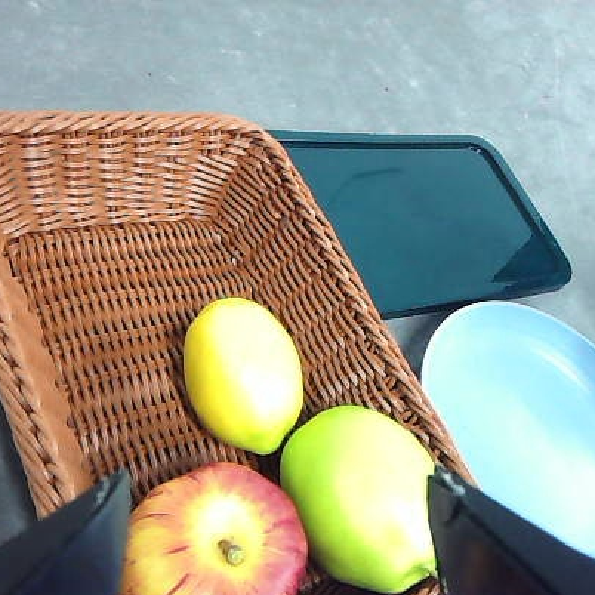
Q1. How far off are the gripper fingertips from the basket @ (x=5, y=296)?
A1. 7.6 inches

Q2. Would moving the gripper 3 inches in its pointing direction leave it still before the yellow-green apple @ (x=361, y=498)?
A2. yes

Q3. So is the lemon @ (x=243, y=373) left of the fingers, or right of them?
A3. left

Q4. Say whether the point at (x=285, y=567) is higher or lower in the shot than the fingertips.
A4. lower

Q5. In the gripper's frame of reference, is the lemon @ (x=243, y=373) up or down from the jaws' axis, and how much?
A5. 1.7 inches down

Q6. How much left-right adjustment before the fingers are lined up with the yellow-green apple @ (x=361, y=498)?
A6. 1.3 inches to the right

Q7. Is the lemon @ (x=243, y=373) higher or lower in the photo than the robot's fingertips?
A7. higher

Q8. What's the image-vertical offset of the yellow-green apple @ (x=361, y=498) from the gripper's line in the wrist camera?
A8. 3.2 inches down

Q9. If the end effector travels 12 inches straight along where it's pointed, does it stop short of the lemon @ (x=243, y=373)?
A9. no

